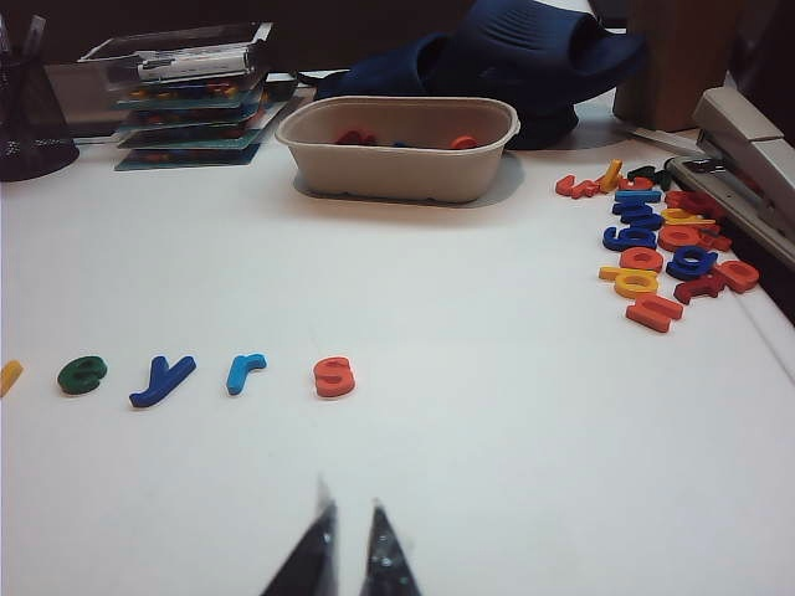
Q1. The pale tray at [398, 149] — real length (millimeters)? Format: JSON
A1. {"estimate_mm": 161}

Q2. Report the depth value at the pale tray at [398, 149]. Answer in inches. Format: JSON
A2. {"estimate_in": 16.0}

